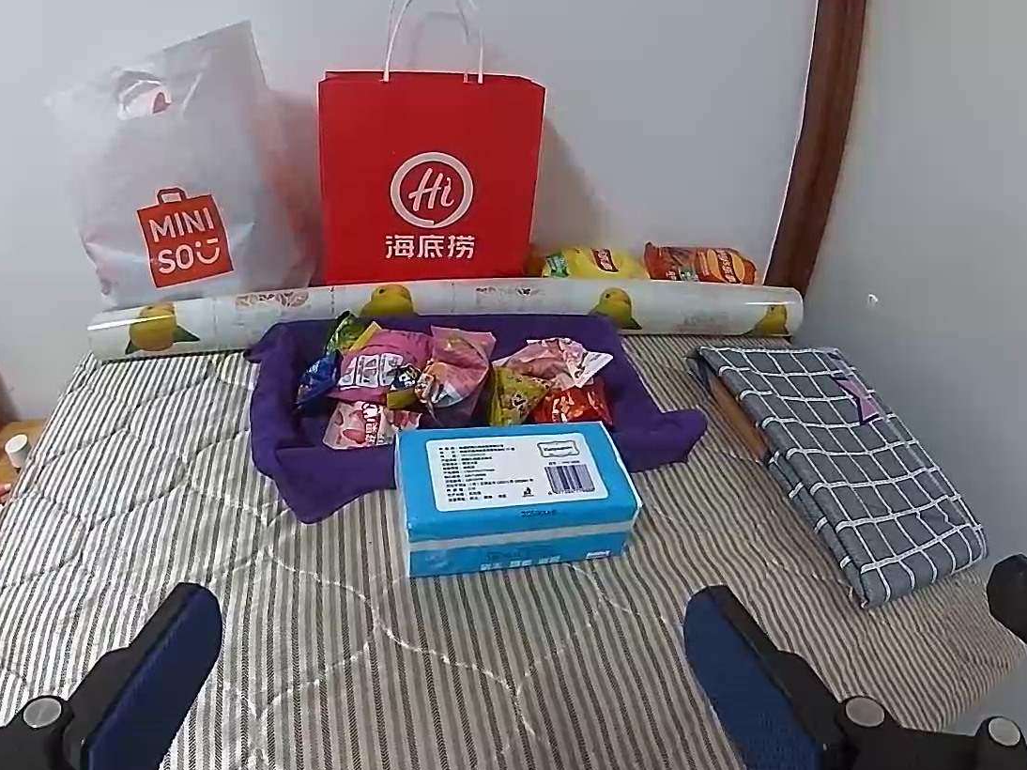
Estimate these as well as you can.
Input: Not the length, the width: how wide is the blue tissue box in millimetres? No need to be exact. Leave out the unit.
Output: 97
Input: From the red paper bag at pixel (428, 158), how far is the purple cloth tray at pixel (314, 476) in millimetres? No need to be exact. Leave out the unit.
Output: 338
Input: farther from camera: the patterned roll or the red paper bag at pixel (428, 158)?
Output: patterned roll
